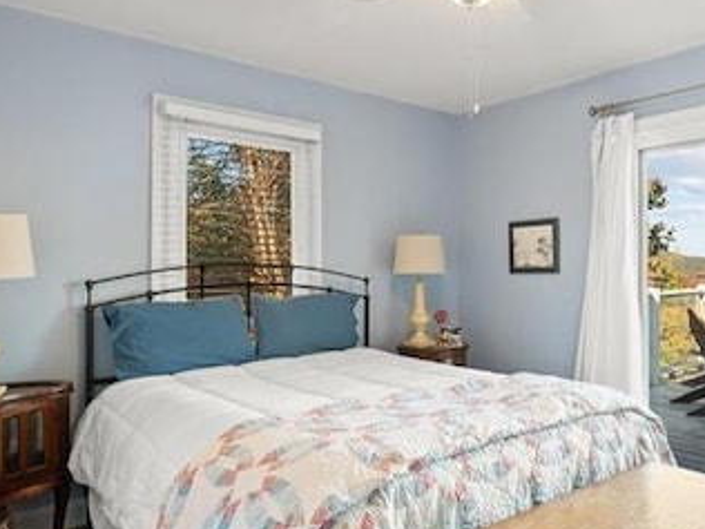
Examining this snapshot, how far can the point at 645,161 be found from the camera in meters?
3.51

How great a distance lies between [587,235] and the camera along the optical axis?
3775 mm

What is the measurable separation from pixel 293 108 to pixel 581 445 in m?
2.91

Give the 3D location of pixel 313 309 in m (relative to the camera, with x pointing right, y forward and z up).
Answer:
(-0.19, 3.83, -0.27)

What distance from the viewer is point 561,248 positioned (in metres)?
3.97

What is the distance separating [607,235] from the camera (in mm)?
3496

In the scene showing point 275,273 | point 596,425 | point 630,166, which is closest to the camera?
point 596,425

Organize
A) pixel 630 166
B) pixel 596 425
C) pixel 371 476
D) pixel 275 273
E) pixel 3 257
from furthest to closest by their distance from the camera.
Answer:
pixel 275 273, pixel 630 166, pixel 3 257, pixel 596 425, pixel 371 476

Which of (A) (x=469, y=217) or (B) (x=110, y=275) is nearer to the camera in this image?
(B) (x=110, y=275)

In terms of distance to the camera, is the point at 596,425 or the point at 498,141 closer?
the point at 596,425

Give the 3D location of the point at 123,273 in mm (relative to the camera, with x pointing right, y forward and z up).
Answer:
(-1135, 3599, -56)

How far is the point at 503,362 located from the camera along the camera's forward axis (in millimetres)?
4407

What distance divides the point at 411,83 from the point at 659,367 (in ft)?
8.02

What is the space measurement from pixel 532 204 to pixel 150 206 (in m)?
2.36

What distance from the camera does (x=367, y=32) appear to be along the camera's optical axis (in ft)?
11.0

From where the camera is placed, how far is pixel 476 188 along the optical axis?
15.4ft

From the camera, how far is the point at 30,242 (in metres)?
3.16

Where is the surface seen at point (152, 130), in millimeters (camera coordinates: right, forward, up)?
(-1011, 3690, 713)

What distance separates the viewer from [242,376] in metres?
3.10

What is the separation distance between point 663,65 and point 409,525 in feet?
9.84

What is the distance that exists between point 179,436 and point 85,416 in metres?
0.99

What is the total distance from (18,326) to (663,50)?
3604 mm

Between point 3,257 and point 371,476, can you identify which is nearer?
point 371,476
